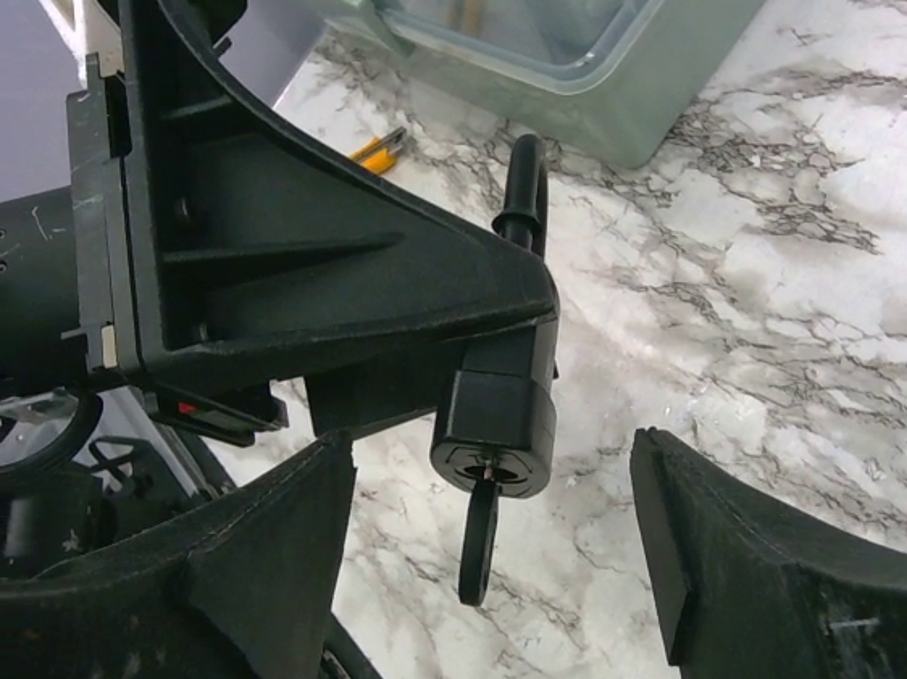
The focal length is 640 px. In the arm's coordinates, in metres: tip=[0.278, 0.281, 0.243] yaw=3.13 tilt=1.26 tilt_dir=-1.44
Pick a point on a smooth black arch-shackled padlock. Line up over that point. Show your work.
Smooth black arch-shackled padlock: pixel (496, 413)
Spot straight below the gripper: (496, 445)
Error right in the picture: about 0.007 m
Error up in the picture: about 0.003 m
Picture right, in the arm's axes = (cos(yaw), sin(yaw)) = (cos(3.13), sin(3.13)) = (-1.000, 0.012)
Picture up, in the arm's axes = (-sin(yaw), cos(yaw)) = (-0.012, -1.000)
Move = error right * picture right + error up * picture up = 0.007 * (-1.000, 0.012) + 0.003 * (-0.012, -1.000) = (-0.007, -0.003) m
New position = tip + move = (0.278, 0.281) + (-0.007, -0.003) = (0.271, 0.278) m
Distance to move = sqrt((-0.007)^2 + (-0.003)^2) = 0.008 m
Already lined up (within 0.02 m)? 0.008 < 0.02, so yes
